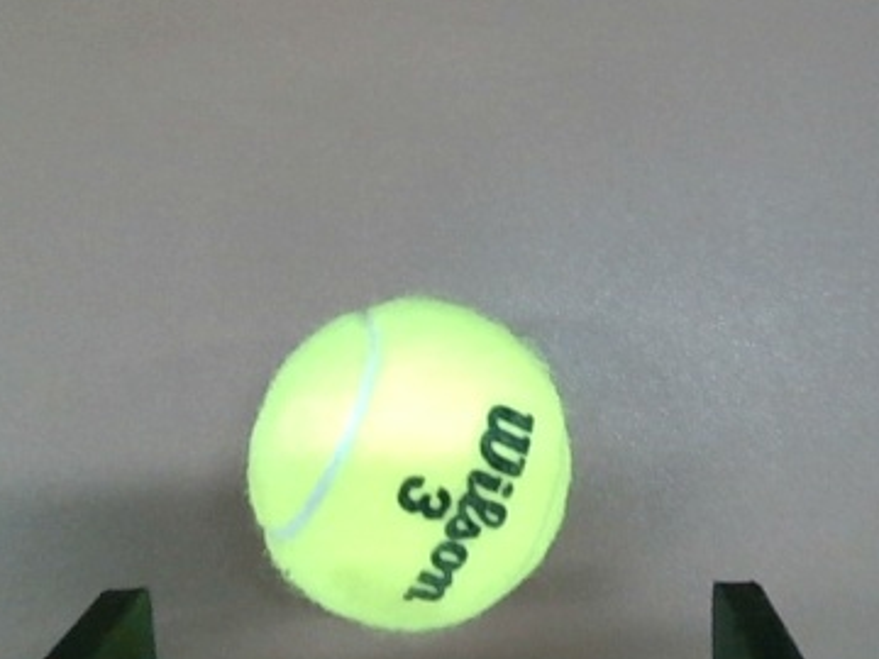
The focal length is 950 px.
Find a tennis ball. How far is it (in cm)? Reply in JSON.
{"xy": [406, 457], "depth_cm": 17.3}
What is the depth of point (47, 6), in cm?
25.3
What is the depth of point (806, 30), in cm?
25.4
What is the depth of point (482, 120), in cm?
24.8
